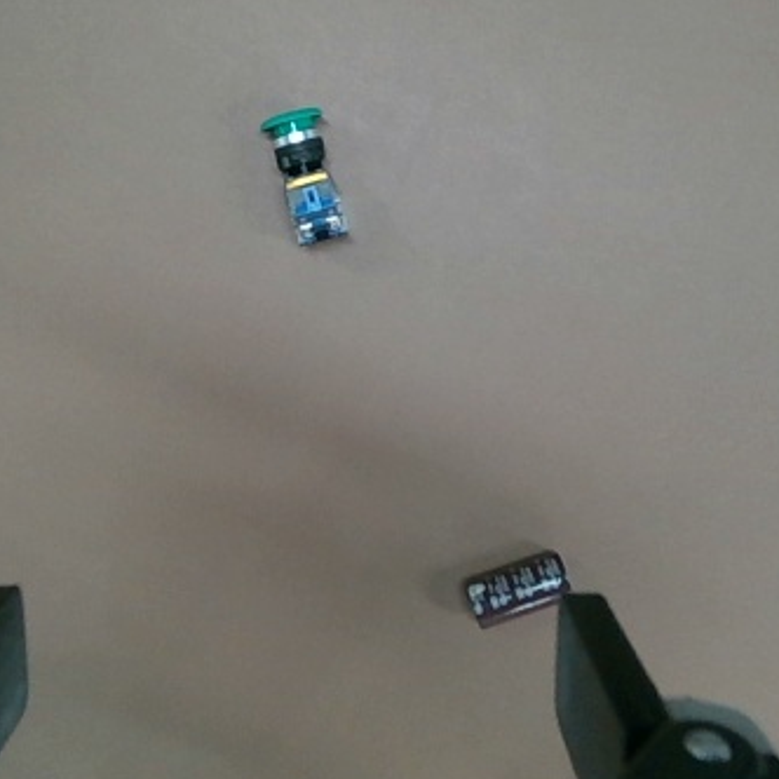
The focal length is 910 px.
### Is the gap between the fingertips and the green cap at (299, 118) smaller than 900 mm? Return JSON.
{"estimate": true}

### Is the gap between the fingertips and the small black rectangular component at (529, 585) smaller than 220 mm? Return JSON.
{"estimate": false}

